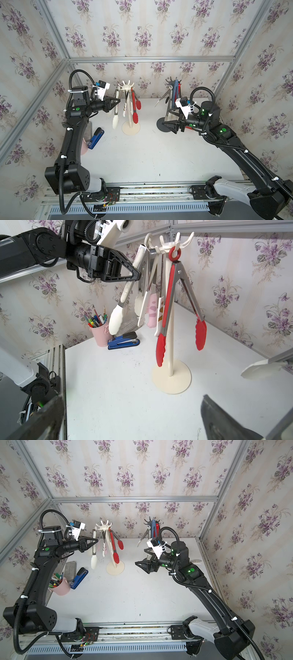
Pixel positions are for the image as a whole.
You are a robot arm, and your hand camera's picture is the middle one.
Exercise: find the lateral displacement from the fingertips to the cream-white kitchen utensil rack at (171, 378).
right: 14.6 cm
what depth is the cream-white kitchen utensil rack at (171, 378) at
49.4 cm
